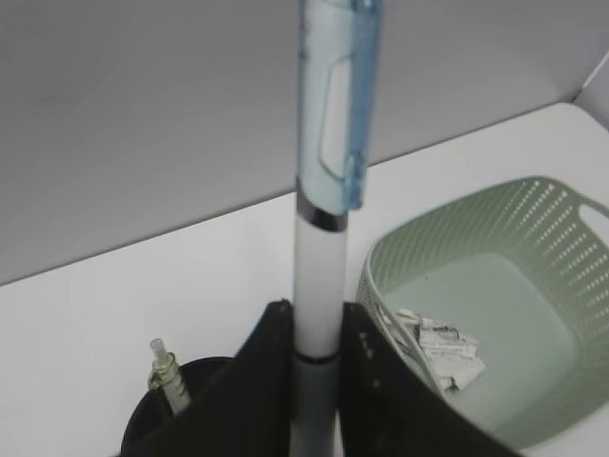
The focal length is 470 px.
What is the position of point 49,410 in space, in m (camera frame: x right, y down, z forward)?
(-0.165, 0.129, 0.305)

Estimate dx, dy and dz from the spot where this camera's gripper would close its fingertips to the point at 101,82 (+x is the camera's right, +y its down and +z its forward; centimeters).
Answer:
(-11.6, -10.7, 14.3)

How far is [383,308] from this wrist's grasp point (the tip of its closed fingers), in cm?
17.2

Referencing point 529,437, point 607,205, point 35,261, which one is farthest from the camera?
point 607,205

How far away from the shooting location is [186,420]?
70 millimetres

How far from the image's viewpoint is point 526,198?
38.7cm

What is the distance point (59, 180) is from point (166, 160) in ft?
0.23

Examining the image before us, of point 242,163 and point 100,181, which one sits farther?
point 242,163

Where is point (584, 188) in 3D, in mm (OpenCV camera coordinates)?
(299, -24, 504)

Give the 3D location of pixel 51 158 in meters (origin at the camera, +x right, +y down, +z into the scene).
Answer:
(-0.154, -0.032, 0.286)

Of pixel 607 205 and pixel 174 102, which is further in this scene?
pixel 607 205

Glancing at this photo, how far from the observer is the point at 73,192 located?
12.46 inches

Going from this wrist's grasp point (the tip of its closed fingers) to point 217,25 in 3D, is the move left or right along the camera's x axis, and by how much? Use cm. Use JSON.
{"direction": "left", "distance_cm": 5.3}

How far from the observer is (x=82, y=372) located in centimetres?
32.2

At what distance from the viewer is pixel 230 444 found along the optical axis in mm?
63

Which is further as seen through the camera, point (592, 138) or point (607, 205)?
point (592, 138)

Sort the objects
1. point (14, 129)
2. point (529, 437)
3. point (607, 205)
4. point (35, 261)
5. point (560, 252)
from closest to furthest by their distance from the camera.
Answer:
point (14, 129)
point (529, 437)
point (35, 261)
point (560, 252)
point (607, 205)

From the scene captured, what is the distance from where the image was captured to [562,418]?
298 mm

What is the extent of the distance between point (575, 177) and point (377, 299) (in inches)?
13.68

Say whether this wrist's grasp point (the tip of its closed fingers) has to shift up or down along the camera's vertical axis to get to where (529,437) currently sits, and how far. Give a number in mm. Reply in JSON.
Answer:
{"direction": "down", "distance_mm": 105}

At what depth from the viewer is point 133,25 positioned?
24.6 cm

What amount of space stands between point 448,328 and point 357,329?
284 millimetres

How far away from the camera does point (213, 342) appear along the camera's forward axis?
1.145 feet

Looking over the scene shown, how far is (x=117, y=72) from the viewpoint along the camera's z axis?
10.36 inches

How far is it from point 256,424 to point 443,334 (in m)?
0.31

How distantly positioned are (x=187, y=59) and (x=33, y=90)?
83 mm

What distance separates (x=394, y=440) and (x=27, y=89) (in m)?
0.26
